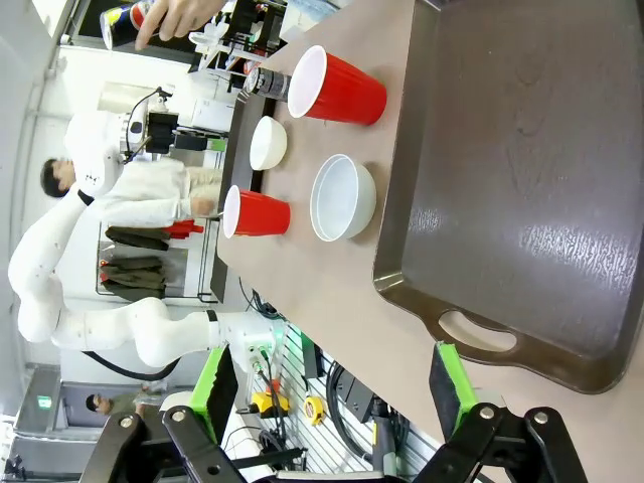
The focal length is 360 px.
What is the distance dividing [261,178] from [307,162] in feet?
0.763

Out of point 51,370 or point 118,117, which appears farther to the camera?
point 51,370

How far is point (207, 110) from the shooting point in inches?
151.05

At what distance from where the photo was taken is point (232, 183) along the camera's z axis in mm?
1019

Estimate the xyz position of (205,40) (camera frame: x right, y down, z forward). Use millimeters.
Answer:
(-1004, -1787, 2662)

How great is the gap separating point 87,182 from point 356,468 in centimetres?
79.9

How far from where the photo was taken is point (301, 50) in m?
0.711

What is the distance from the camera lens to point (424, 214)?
381 mm

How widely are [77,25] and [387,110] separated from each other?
4980 mm

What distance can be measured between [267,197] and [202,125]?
368.2 cm

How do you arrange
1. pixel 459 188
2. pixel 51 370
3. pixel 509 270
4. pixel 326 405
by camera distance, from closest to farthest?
pixel 509 270 → pixel 459 188 → pixel 326 405 → pixel 51 370

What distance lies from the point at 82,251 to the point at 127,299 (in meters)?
0.809

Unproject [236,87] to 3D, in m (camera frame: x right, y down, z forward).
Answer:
(-0.983, -1.856, 3.816)

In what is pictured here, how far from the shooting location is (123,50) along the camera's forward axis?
3552 millimetres

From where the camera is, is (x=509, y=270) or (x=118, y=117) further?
(x=118, y=117)

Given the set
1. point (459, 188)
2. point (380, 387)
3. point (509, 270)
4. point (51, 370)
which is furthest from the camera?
point (51, 370)

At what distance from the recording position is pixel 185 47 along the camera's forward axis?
3.927 metres

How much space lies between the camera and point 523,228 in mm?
276

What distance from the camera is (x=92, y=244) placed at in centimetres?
372.1

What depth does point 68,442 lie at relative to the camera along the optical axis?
3459 mm

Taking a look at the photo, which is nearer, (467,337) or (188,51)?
(467,337)

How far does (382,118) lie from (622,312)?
367 mm

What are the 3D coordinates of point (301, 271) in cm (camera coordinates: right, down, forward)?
(-3.7, 3.7, 62.1)
